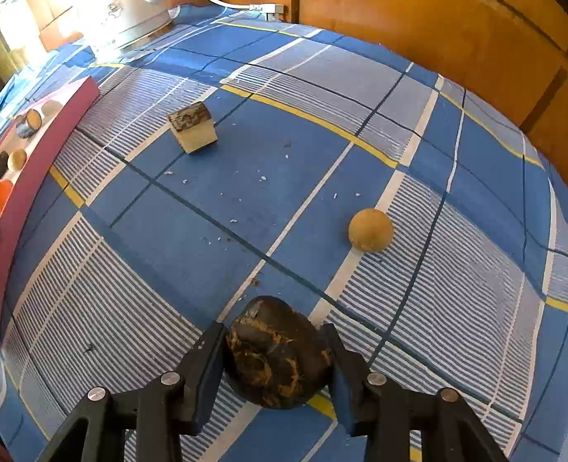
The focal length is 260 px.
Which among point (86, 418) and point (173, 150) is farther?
point (173, 150)

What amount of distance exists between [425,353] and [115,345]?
170 mm

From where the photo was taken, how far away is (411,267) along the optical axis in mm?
133

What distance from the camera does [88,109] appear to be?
0.20m

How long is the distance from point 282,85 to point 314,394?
227mm

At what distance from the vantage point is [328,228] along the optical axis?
0.14m

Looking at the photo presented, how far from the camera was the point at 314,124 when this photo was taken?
0.588 ft

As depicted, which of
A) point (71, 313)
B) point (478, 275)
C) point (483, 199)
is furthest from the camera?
point (483, 199)

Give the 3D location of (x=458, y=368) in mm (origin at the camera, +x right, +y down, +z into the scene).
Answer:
(104, 75, 106)

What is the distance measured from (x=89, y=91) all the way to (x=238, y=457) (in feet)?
1.15

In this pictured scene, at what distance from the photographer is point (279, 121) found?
18.0cm

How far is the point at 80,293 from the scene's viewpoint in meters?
0.12

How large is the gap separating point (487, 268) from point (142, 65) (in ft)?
1.30

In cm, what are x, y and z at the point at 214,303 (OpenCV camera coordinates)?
(-3.5, 3.6, 12.2)

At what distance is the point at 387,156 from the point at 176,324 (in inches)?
6.79

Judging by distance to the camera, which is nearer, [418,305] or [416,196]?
[418,305]

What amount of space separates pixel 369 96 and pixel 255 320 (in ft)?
0.69

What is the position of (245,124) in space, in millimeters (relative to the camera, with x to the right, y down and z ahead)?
(-28, -81, 178)

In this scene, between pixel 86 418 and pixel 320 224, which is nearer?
pixel 86 418

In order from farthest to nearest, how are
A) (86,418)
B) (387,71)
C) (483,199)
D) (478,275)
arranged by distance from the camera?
(387,71)
(483,199)
(478,275)
(86,418)

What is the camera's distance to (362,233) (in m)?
0.13

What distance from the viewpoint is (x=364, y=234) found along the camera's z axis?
128 mm

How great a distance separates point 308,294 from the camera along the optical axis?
126mm
